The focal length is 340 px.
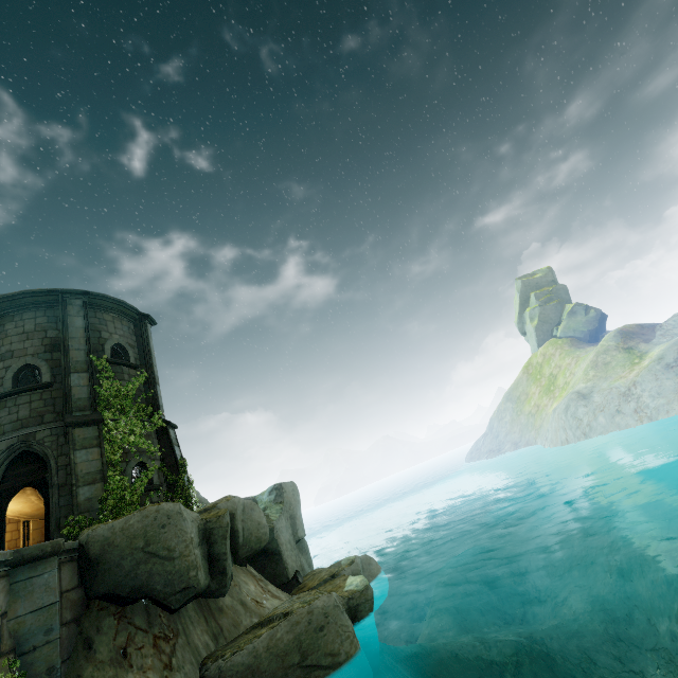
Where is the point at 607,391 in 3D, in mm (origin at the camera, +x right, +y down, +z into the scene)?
(23481, 4585, 29641)

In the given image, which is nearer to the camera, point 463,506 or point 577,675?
point 577,675

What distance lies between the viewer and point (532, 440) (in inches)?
1738

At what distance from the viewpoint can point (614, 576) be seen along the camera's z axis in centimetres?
1861

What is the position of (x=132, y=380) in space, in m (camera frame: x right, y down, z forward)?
(-8.43, 1.71, 13.87)

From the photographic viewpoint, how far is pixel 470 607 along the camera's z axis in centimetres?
2278

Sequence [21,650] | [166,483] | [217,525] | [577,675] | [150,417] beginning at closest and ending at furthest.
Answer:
1. [21,650]
2. [217,525]
3. [166,483]
4. [150,417]
5. [577,675]

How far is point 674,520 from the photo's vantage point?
1756cm

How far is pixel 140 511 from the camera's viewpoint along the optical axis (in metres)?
9.39

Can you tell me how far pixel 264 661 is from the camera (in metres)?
8.05

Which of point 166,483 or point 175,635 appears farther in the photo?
point 166,483

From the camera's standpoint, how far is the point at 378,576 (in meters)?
14.8

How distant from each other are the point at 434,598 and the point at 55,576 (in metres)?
25.0

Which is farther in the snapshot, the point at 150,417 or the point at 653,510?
the point at 653,510

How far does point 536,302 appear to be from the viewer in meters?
58.6

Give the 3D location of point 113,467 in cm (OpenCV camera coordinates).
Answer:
(-776, 444, 1169)

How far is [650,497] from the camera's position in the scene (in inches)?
781

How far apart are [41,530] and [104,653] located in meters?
9.25

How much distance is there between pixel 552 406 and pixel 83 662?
4773 centimetres

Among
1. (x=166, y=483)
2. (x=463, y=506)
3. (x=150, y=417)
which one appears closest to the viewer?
(x=166, y=483)

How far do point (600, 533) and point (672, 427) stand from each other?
29.4ft

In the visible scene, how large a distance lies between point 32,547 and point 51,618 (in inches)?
57.6

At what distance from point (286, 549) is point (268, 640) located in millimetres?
7484
